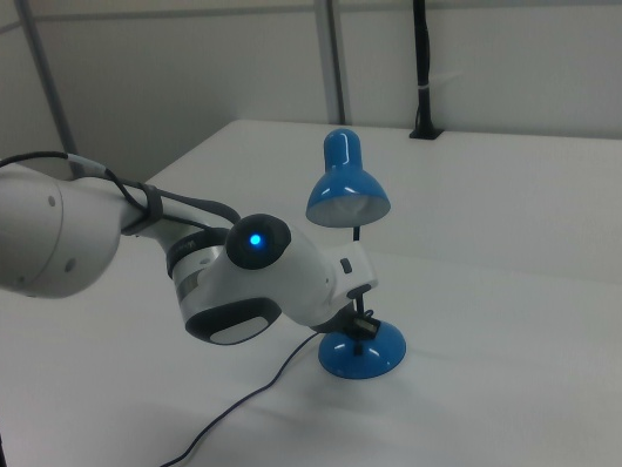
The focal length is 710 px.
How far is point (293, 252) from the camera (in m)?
0.77
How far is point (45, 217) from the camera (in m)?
0.60
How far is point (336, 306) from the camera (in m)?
0.88
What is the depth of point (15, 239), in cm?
58.6
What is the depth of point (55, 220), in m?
0.61
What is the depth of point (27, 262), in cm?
60.2
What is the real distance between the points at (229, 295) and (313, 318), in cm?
13.2
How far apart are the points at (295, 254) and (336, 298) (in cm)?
11.7
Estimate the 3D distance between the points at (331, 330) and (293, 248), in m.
0.20
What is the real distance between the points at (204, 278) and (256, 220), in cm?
9.1
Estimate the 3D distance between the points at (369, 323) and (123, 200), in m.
0.40
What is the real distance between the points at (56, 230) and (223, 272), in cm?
20.9
